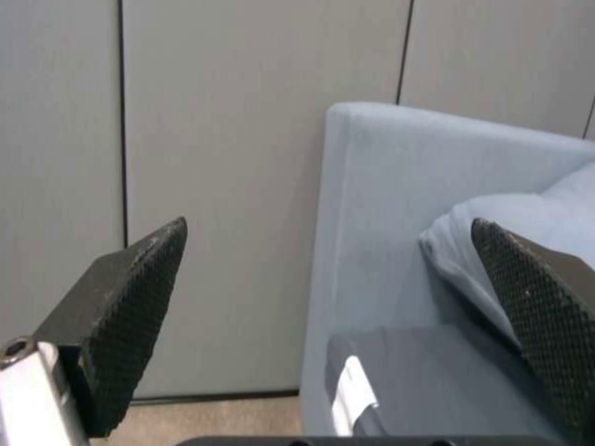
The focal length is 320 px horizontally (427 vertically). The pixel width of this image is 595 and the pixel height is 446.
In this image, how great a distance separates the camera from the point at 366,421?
1.282ft

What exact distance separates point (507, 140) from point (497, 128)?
25 mm

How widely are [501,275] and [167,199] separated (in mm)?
670

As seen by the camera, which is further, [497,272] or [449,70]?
[449,70]

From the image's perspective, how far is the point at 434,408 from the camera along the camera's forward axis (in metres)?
0.398

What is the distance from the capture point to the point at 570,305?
7.7 centimetres

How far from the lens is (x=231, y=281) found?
756mm

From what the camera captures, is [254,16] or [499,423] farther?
[254,16]

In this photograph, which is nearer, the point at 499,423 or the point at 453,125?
the point at 499,423

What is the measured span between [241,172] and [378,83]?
1.072ft

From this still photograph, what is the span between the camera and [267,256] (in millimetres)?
756

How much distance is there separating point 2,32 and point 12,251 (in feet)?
1.033

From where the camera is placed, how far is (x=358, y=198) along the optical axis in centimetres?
57.5

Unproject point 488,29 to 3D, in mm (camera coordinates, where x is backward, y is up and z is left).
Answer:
(-703, 321, -421)

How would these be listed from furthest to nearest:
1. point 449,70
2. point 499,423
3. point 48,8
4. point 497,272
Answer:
point 449,70, point 48,8, point 499,423, point 497,272

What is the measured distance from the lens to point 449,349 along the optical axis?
0.513 meters

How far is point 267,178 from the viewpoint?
0.704 meters

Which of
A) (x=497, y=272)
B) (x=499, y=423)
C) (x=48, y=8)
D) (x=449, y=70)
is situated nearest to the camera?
(x=497, y=272)

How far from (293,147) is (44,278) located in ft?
1.852

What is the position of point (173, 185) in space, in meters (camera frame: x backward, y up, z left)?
(-0.673, 0.059, 0.258)

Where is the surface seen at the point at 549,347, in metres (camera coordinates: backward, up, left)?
(-0.084, -0.025, -0.066)

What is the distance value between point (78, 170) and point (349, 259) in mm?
543

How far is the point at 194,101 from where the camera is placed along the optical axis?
63.6cm
